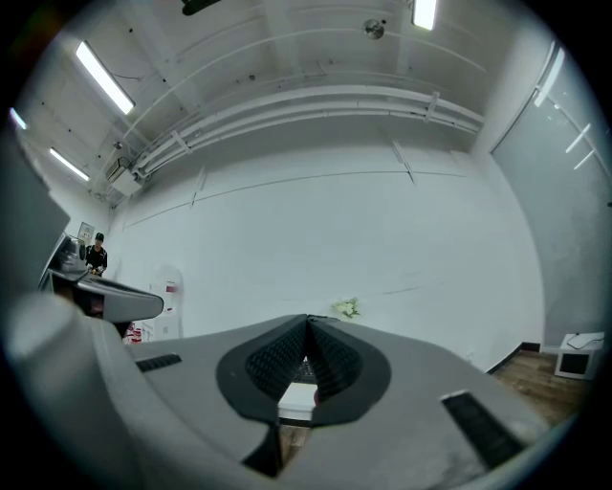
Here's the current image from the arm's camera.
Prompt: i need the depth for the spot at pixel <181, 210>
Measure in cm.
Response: I'd say 163.1 cm.

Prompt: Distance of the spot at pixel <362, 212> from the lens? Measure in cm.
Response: Around 118.1 cm.

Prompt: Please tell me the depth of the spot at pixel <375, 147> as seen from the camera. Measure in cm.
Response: 144.9 cm.

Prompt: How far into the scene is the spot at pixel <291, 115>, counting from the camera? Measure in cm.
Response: 129.7 cm, roughly.

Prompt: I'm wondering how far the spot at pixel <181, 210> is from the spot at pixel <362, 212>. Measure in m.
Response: 2.287 m

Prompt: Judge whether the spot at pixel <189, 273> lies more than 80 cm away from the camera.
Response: yes

